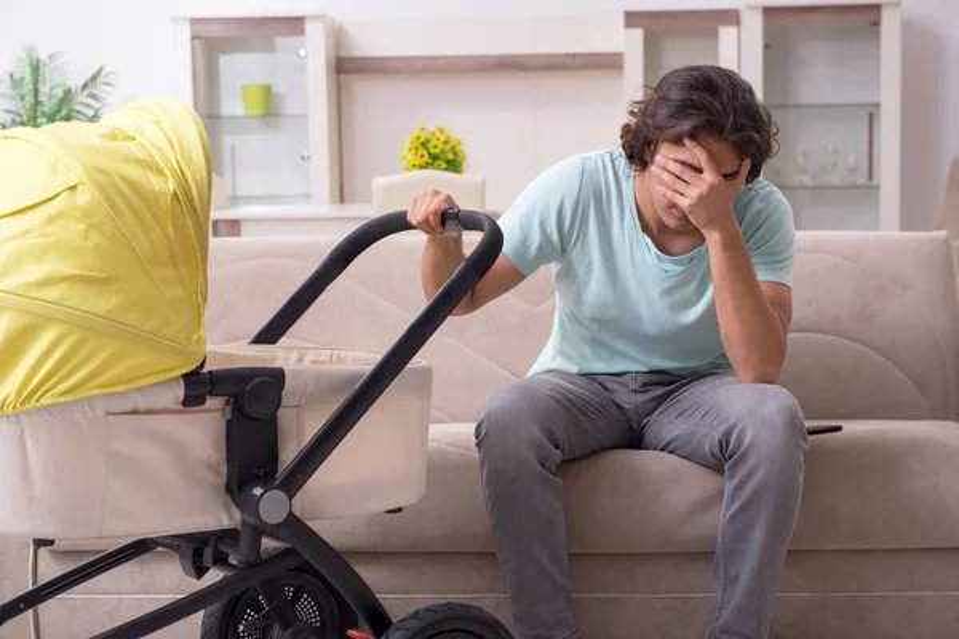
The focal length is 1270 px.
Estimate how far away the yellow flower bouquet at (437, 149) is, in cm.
444.9
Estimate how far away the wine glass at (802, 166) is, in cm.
578.1
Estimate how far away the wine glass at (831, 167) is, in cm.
576.6
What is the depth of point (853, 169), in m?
5.77
